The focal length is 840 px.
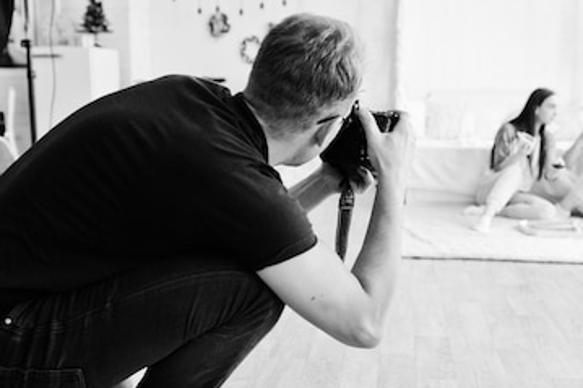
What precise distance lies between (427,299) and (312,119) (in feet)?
5.73

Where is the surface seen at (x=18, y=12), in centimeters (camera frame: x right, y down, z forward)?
(-207, -138, 657)

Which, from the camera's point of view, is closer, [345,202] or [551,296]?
[345,202]

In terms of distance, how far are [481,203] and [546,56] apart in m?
2.31

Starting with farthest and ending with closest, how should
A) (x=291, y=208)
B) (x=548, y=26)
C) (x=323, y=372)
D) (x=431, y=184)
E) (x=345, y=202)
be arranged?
1. (x=548, y=26)
2. (x=431, y=184)
3. (x=323, y=372)
4. (x=345, y=202)
5. (x=291, y=208)

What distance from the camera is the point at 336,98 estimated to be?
1.26 metres

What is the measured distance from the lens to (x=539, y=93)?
168 inches

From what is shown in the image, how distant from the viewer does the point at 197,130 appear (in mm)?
1176

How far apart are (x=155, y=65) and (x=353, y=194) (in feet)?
19.1

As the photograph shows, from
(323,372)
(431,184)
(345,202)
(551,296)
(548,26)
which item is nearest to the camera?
(345,202)

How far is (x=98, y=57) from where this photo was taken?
6.15 metres

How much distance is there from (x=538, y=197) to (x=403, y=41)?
2468 mm

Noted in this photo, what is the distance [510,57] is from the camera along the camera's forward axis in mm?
6583

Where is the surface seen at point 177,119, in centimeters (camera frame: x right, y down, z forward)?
(-16, -10, 118)

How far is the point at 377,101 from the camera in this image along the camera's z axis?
6830 mm

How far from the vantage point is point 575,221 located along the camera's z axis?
4114 mm

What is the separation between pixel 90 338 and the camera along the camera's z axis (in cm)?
125

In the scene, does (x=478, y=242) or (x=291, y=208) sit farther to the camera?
(x=478, y=242)

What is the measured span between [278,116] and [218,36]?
5.80 meters

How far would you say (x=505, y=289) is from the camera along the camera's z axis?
3.04m

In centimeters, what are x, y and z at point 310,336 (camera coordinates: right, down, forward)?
(6, 42, 249)

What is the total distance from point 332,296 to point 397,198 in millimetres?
229

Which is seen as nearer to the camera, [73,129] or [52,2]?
[73,129]
